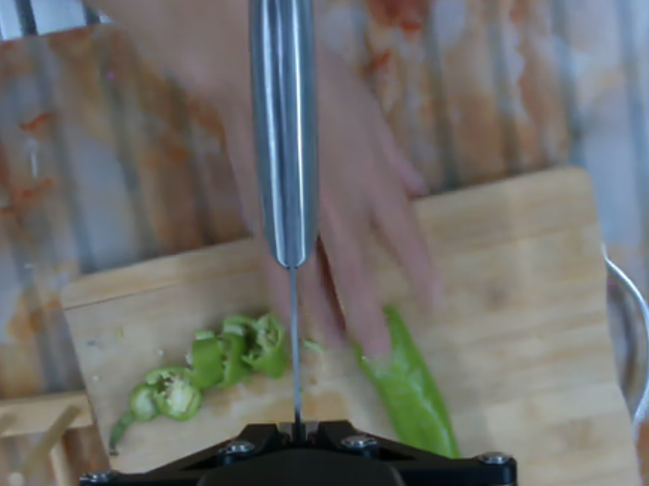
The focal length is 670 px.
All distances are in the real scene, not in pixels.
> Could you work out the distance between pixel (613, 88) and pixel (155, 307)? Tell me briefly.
Roughly 0.318 meters in a straight line.
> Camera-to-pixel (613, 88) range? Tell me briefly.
Depth: 0.429 meters.
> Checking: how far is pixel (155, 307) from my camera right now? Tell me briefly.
0.423 meters.
